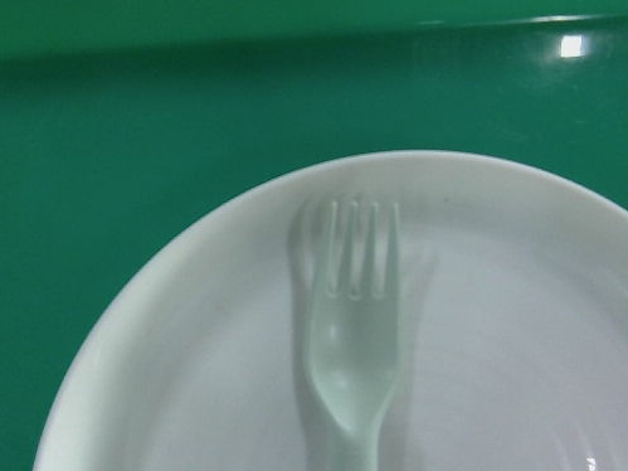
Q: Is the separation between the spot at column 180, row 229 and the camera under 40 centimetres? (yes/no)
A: yes
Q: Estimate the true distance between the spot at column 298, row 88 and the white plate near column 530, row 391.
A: 10.3 centimetres
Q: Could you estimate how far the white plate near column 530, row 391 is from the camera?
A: 15.4 centimetres
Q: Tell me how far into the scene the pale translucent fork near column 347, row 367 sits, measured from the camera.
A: 15.1 centimetres
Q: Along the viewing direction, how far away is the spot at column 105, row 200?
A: 16.0 centimetres
